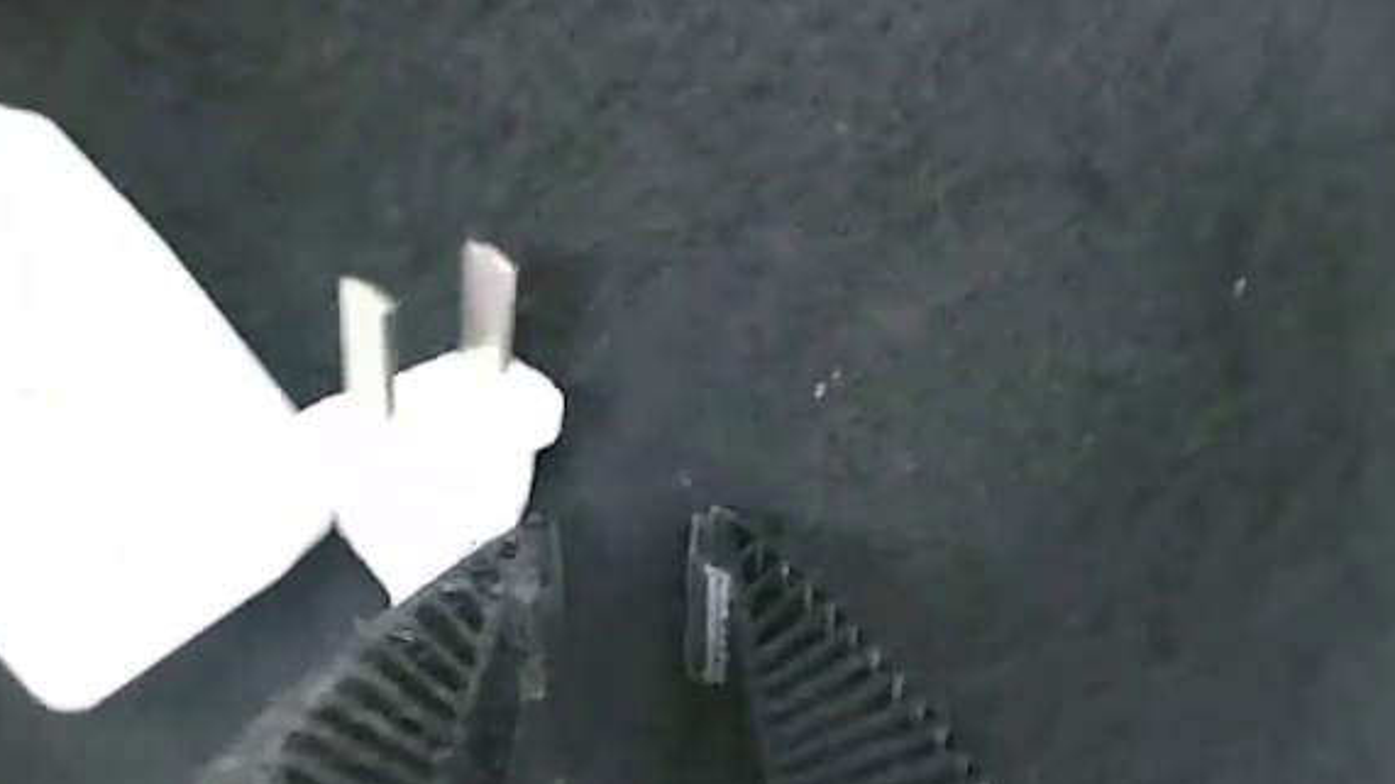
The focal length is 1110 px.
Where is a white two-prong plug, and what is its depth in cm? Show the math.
Position in the image: (431, 445)
Opposite edges: (323, 455), (552, 385)
Size in pixels = √((552 − 323)² + (455 − 385)²) = 239 px
Actual size ≈ 2.5 cm
Depth = focal length × actual size ÷ size in pixels = 1110 × 2.5 ÷ 239 = 11.6 cm
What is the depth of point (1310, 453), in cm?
12.3
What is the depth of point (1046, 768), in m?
0.14
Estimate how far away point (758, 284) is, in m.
0.12
